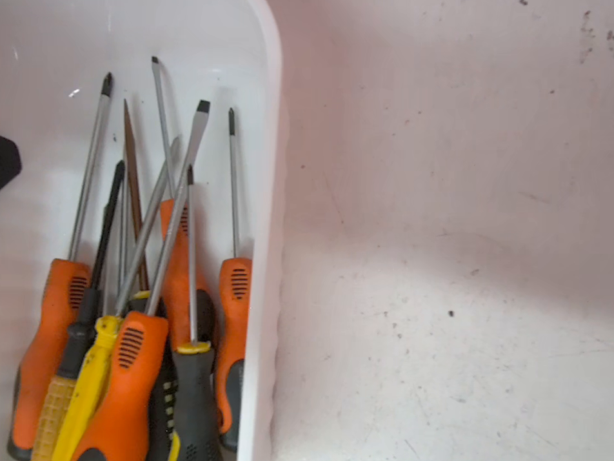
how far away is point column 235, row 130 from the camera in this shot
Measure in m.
Approximately 0.233 m.
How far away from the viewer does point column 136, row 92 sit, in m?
Looks like 0.249 m.
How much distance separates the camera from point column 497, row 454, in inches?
Roughly 7.3 in from the viewpoint.
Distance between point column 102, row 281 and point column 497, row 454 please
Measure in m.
That's roughly 0.213 m.
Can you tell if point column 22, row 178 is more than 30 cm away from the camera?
no
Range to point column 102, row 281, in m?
About 0.235 m.
